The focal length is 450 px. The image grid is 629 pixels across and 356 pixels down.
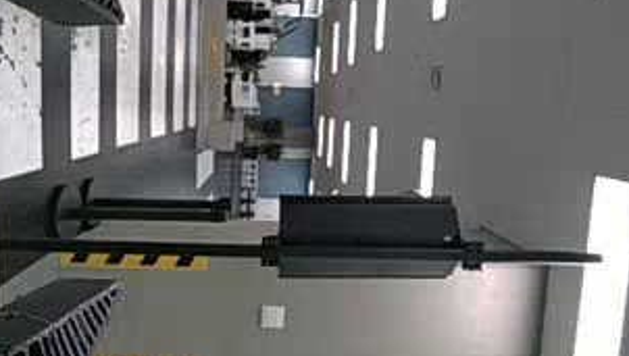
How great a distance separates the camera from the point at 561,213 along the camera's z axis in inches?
100.15

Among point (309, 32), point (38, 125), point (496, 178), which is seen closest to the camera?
point (38, 125)

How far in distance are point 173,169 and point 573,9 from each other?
4190 millimetres

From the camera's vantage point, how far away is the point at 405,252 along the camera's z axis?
1.765 meters

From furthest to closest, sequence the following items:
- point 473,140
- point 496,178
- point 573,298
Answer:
point 473,140 > point 496,178 > point 573,298

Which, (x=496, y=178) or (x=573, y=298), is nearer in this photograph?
(x=573, y=298)

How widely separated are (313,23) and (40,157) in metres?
9.494

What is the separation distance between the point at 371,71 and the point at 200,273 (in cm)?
536.7

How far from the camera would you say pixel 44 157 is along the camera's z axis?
2166 millimetres

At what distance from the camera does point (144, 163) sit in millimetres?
3994

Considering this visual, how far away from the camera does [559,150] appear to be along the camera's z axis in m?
2.565

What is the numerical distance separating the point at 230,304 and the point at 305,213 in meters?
1.017

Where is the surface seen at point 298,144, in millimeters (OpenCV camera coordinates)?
(-410, -841, 11234)

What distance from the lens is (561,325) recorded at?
251.3 centimetres

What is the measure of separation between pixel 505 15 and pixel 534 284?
184.0 centimetres

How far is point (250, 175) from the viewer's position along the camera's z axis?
11027mm

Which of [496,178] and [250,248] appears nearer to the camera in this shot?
[250,248]

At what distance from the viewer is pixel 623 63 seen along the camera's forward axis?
2.104 metres

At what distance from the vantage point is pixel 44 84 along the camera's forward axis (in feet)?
6.936

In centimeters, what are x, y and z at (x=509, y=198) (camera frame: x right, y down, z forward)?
(128.6, 13.4, 308.6)

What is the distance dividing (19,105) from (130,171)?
167.9 cm

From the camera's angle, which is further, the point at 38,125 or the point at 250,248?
the point at 38,125

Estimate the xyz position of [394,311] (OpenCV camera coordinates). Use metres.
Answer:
(0.444, 0.748, 2.612)
